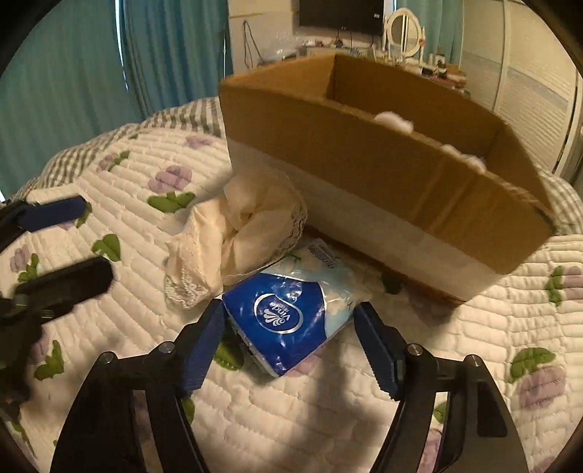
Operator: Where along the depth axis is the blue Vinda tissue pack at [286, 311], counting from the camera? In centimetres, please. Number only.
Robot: 11.0
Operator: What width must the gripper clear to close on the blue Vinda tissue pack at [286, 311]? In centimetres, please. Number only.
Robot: 5.1
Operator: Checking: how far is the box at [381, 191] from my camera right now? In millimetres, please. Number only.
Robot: 100
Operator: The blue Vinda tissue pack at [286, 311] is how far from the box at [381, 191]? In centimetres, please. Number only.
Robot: 7.6
